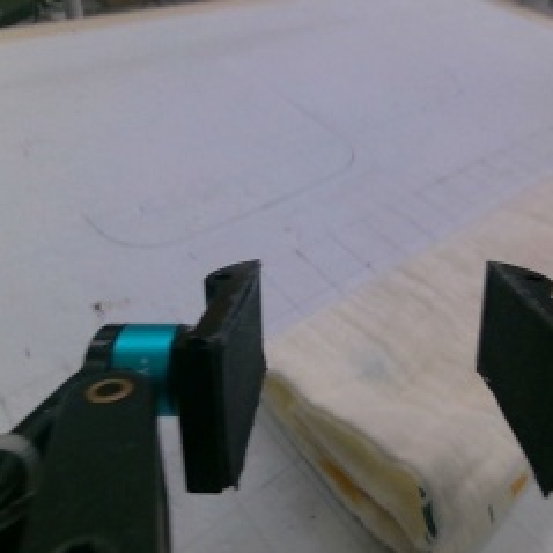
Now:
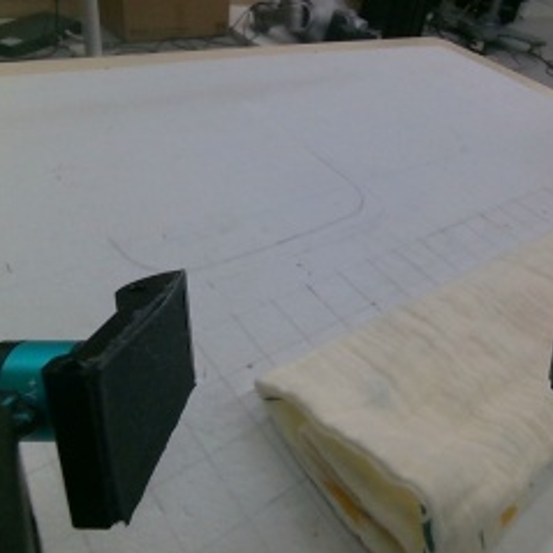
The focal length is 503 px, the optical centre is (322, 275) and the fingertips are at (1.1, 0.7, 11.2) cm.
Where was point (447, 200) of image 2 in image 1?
[444, 147]
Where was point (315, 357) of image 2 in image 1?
[304, 329]
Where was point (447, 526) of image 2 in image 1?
[449, 507]
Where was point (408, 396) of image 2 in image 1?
[405, 365]
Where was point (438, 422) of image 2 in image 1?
[439, 391]
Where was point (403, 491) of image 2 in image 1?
[400, 474]
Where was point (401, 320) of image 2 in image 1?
[396, 281]
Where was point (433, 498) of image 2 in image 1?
[433, 479]
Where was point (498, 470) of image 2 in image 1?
[505, 440]
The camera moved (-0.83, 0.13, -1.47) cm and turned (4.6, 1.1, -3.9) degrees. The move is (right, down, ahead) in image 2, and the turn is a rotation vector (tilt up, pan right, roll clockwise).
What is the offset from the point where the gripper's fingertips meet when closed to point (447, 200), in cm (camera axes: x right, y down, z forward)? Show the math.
Match in image 1: (444, 147)
Lens distortion: small
Corrected for the turn = (444, 147) rotated by (-4.6, -1.1, 3.9) degrees = (439, 198)
Parallax in x = 439 - 447 = -8 px, too small to triangulate
Depth by eye ~ 32.1 cm
Right of the camera = (x - centre x) * depth / focal length = (447 - 322) * 32.1 / 503 = 8.0 cm
Down from the camera = (y - centre y) * depth / focal length = (200 - 275) * 32.1 / 503 = -4.8 cm
Offset = (right, down, depth) - fingertips = (8.0, -4.8, 32.1) - (1.1, 0.7, 11.2) = (6.9, -5.5, 20.9) cm
If I closed now, would that point be between the fingertips? no
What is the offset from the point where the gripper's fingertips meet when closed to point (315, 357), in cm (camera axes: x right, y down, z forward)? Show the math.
Match in image 1: (304, 329)
Lens distortion: small
Corrected for the turn = (304, 329) rotated by (-4.6, -1.1, 3.9) degrees = (289, 369)
Parallax in x = 289 - 315 = -26 px
Pixels from centre = 289 - 322 = -33 px
Depth = (focal length * move right - pixels from centre * move ahead) / parallax = (503 * (-0.83) - (-33) * (-1.47)) / (-26) = (-417.49 - 48.51) / (-26) = -466 / (-26) = 17.9 cm
Right of the camera = (x - centre x) * depth / focal length = (315 - 322) * 17.9 / 503 = -0.2 cm
Down from the camera = (y - centre y) * depth / focal length = (357 - 275) * 17.9 / 503 = 2.9 cm
Offset = (right, down, depth) - fingertips = (-0.2, 2.9, 17.9) - (1.1, 0.7, 11.2) = (-1.3, 2.2, 6.7) cm
If I closed now, would that point be between the fingertips? no
